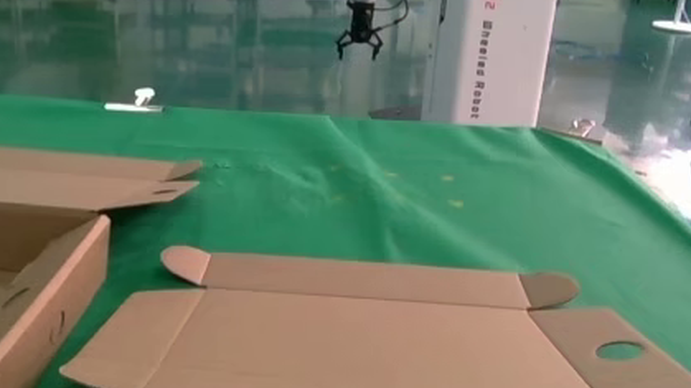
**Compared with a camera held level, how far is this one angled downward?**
25°.

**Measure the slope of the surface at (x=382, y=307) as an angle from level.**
8°.

